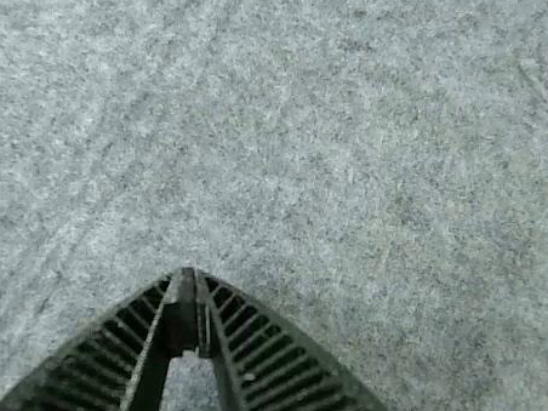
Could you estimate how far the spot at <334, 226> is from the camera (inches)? about 6.6 in
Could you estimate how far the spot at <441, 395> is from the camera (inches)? about 6.2 in
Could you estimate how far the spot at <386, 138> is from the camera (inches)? about 7.1 in
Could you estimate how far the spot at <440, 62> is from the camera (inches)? about 7.5 in
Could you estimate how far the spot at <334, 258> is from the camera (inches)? about 6.5 in
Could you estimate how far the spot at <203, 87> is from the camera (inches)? about 7.0 in
